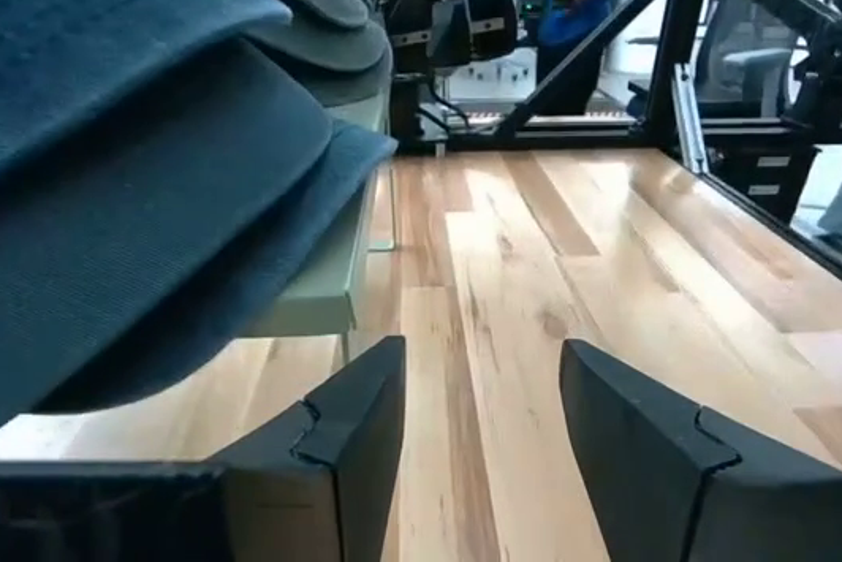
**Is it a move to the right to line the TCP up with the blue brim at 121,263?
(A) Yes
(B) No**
(B)

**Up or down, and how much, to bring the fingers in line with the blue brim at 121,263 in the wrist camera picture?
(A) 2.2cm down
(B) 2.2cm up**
(B)

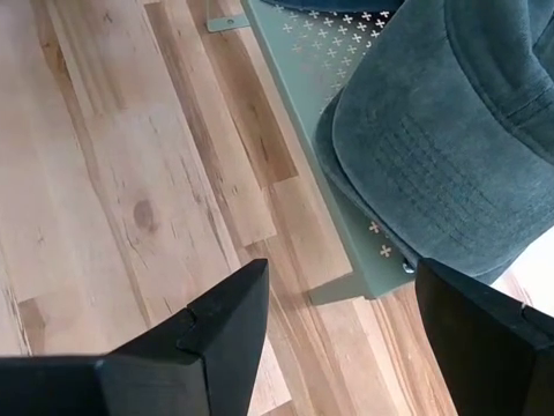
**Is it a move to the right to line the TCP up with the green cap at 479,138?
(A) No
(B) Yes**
(B)

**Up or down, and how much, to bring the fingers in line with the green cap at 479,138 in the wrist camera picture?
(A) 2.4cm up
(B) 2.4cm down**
(A)

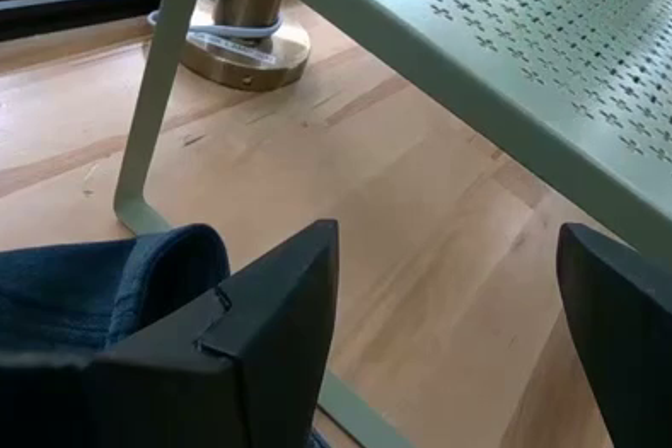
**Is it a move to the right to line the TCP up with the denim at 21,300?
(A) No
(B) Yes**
(A)

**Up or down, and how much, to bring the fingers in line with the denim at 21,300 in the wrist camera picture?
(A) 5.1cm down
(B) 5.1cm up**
(A)

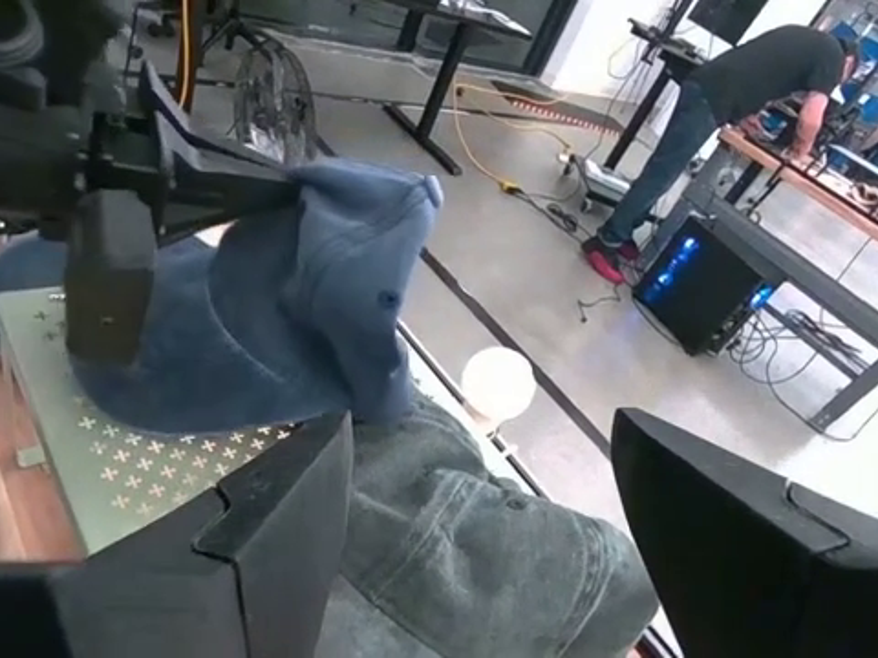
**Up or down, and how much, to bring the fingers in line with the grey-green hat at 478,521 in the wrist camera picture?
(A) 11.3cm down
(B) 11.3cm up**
(A)

